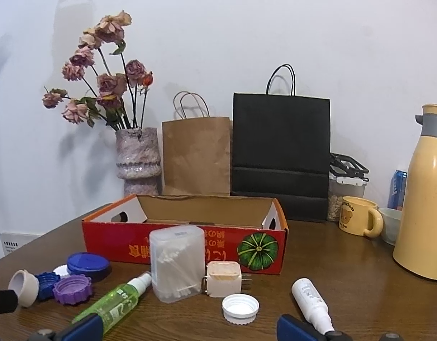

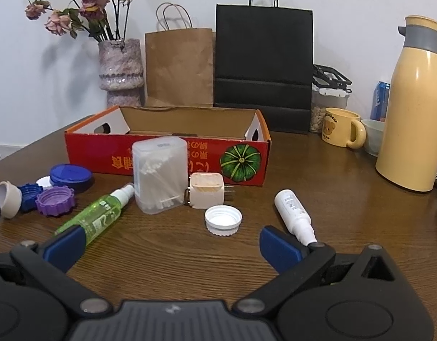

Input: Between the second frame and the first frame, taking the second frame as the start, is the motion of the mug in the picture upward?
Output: No.
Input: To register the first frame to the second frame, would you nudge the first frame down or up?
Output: Up.
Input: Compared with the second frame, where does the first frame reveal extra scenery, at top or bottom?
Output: Top.
